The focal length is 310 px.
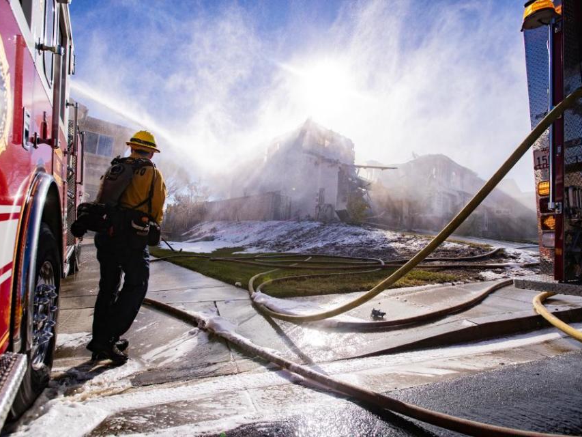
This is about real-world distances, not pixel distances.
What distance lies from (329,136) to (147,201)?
25449mm

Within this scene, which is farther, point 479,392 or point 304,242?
point 304,242

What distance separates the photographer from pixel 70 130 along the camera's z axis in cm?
437

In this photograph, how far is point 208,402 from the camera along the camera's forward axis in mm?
1831

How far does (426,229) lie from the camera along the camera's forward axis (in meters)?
21.0

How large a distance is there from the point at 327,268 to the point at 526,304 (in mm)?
3329

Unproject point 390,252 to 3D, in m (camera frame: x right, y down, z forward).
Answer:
(3.03, 1.05, 9.62)

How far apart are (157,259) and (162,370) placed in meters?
6.83

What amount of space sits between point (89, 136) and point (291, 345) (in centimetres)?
2329

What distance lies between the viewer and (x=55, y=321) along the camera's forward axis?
7.16 ft

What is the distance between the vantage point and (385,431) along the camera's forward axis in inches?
61.5

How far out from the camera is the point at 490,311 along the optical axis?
3639mm

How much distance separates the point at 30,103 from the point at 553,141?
150 inches

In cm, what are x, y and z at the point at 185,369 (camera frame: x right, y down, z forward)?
(-78, 111, 229)

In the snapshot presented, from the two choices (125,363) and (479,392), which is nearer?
(479,392)

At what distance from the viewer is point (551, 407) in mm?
1785

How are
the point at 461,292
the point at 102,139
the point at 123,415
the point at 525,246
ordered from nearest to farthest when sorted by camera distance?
the point at 123,415, the point at 461,292, the point at 525,246, the point at 102,139

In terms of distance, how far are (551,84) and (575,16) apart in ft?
2.45

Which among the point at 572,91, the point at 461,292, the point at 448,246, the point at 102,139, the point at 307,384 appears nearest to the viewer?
the point at 307,384

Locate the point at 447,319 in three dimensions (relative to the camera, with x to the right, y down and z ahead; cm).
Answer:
(166, 107, 334)

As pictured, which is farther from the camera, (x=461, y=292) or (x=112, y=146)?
(x=112, y=146)

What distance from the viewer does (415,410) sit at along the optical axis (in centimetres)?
159

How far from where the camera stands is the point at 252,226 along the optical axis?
67.4 ft
